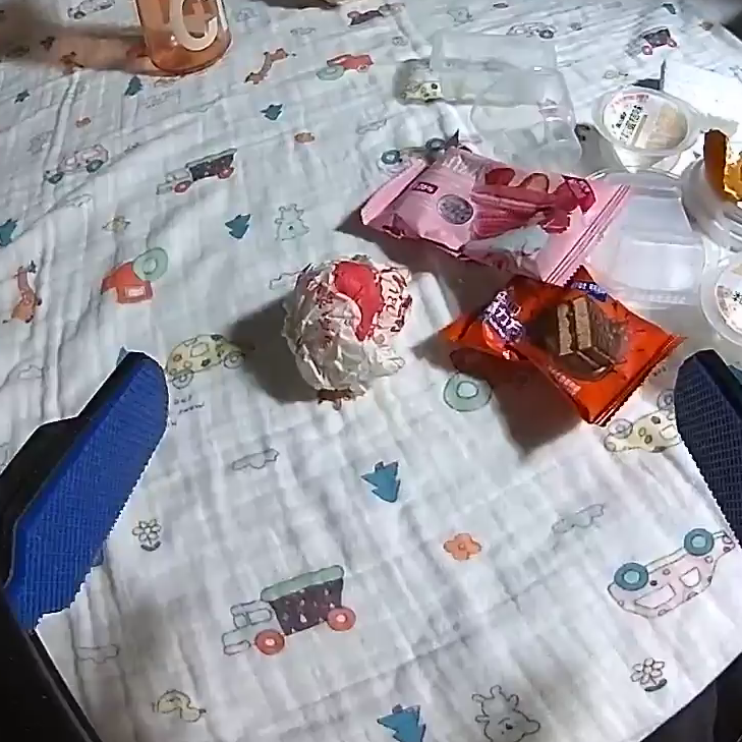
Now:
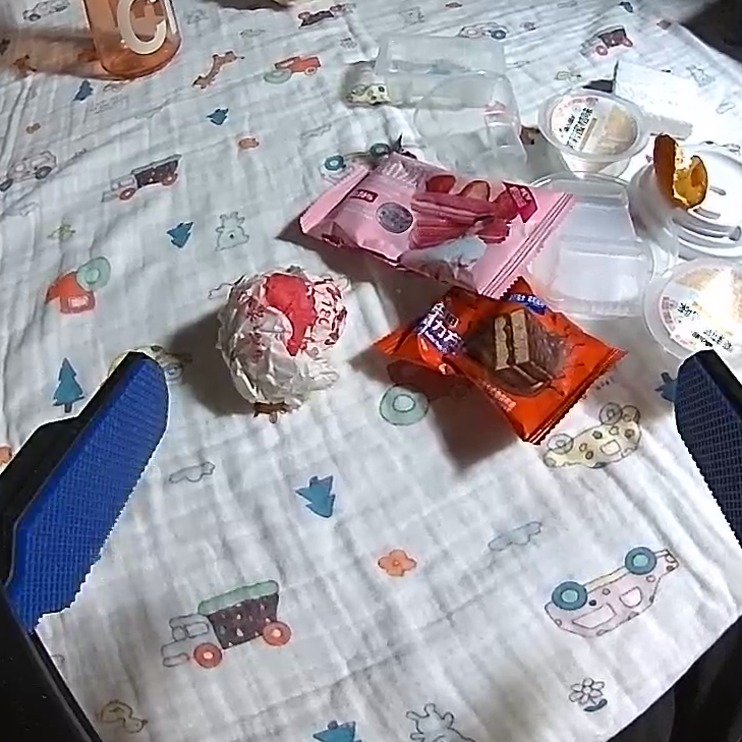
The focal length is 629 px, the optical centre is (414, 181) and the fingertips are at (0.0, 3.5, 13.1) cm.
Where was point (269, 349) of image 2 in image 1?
[338, 335]
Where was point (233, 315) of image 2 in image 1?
[301, 301]
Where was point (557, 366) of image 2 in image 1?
[619, 352]
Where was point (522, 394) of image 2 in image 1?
[586, 378]
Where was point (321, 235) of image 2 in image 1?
[381, 226]
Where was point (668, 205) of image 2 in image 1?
[718, 198]
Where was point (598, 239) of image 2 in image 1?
[656, 229]
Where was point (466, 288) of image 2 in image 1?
[530, 276]
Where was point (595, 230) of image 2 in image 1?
[653, 221]
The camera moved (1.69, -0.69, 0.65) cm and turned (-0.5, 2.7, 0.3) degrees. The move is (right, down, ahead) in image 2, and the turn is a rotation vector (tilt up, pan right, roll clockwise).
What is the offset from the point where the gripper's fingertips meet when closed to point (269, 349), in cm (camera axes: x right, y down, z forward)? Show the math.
In image 1: (338, 335)
Lens distortion: too large to triangulate
Depth: about 24.9 cm
Right of the camera: about -6.0 cm
Down from the camera: about 6.9 cm
From the fingertips = (right, down, depth) - fingertips = (-6.0, 6.9, 24.9) - (0.0, 3.5, 13.1) = (-6.0, 3.4, 11.8) cm
Between the fingers? no
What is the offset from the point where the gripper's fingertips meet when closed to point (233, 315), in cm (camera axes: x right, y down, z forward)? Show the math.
In image 1: (301, 301)
Lens distortion: too large to triangulate
Depth: about 26.3 cm
Right of the camera: about -7.9 cm
Down from the camera: about 5.8 cm
From the fingertips = (right, down, depth) - fingertips = (-7.9, 5.8, 26.3) - (0.0, 3.5, 13.1) = (-7.9, 2.3, 13.2) cm
Between the fingers? no
